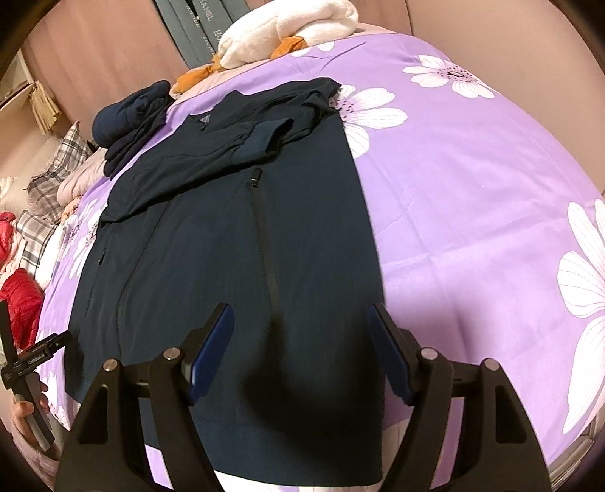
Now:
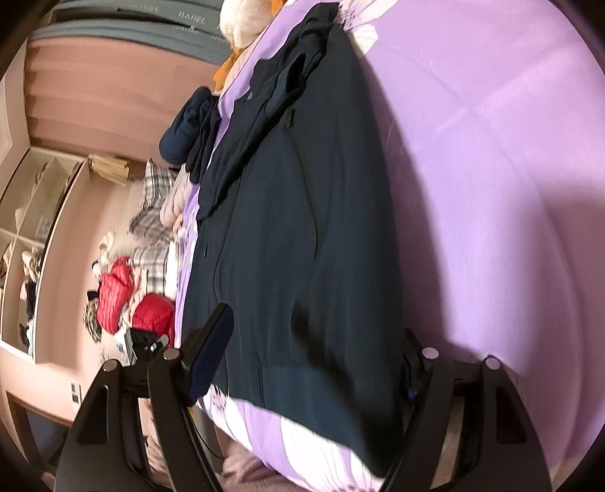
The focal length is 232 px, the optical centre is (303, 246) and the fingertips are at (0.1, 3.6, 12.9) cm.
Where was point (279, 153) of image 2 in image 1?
[231, 205]
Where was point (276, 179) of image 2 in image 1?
[223, 234]
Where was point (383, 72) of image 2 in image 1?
[367, 188]
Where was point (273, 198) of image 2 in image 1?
[214, 252]
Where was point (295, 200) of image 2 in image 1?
[245, 268]
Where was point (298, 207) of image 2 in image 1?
[247, 277]
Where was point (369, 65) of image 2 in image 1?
[356, 172]
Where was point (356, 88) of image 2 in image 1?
[343, 189]
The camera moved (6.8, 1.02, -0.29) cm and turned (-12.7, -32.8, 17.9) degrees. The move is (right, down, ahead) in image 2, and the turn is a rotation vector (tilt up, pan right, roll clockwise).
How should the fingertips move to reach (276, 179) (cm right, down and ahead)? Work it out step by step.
In image 1: (223, 234)
Lens distortion: small
Corrected for the turn = (223, 234) rotated by (12.7, 32.8, -17.9) degrees = (350, 186)
Disparity in x = 350 - 276 = 74 px
Pixels from centre = 350 - 303 = 47 px
Depth = (focal length × move right - pixels from centre × move ahead) / disparity = (232 × 6.8 - 47 × (-0.29)) / 74 = (1577.6 - (-13.63)) / 74 = 1591.23 / 74 = 21.5 cm
Right of the camera ≈ -2.5 cm
Down from the camera ≈ -6.5 cm
From the fingertips = (right, down, depth) - fingertips = (-2.5, -6.5, 21.5) - (0.1, 3.6, 12.9) = (-2.6, -10.1, 8.6) cm
Between the fingers? no
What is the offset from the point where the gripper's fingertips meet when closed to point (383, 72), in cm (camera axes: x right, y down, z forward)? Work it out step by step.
In image 1: (367, 188)
Lens distortion: too large to triangulate
Depth ≈ 13.0 cm
Right of the camera ≈ 6.0 cm
Down from the camera ≈ -13.1 cm
From the fingertips = (right, down, depth) - fingertips = (6.0, -13.1, 13.0) - (0.1, 3.6, 12.9) = (5.9, -16.7, 0.1) cm
Between the fingers? no
